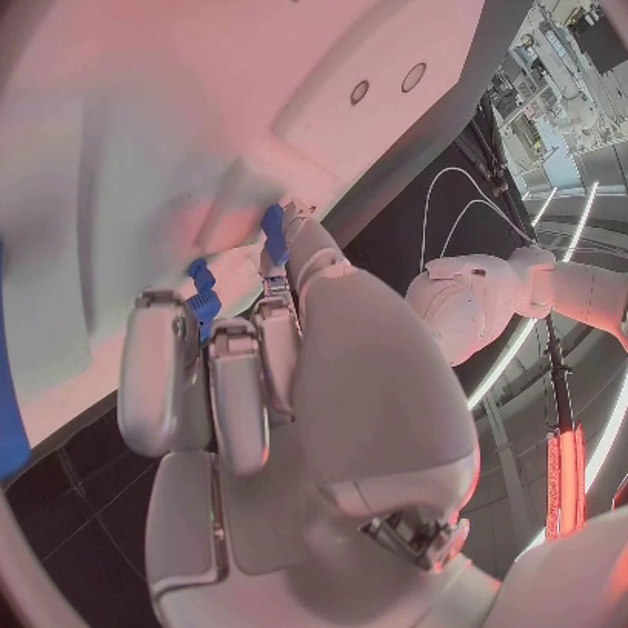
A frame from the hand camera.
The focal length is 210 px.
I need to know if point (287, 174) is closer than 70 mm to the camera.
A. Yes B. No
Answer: B
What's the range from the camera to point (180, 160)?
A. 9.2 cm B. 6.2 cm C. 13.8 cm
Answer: B
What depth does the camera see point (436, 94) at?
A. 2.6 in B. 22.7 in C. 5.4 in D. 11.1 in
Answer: C
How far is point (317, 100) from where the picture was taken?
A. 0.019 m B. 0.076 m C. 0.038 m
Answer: B
